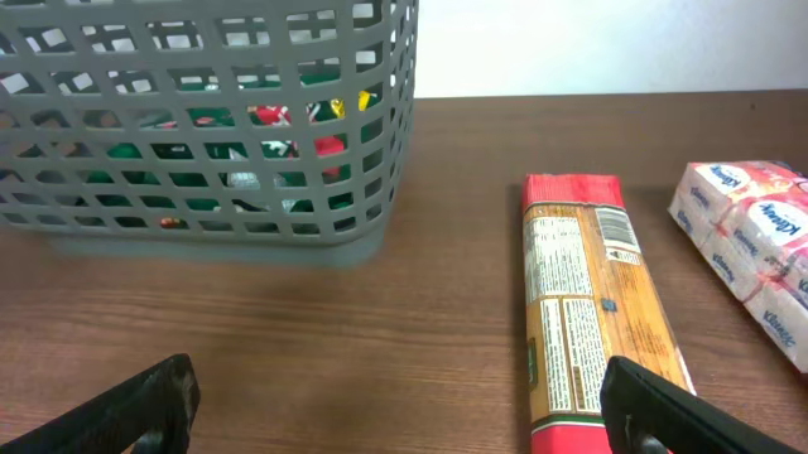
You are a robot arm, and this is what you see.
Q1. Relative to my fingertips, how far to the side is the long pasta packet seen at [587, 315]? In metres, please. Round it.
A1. 0.11 m right.

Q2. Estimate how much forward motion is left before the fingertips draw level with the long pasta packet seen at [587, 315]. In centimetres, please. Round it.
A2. 13 cm.

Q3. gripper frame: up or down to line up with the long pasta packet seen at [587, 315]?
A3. Down.

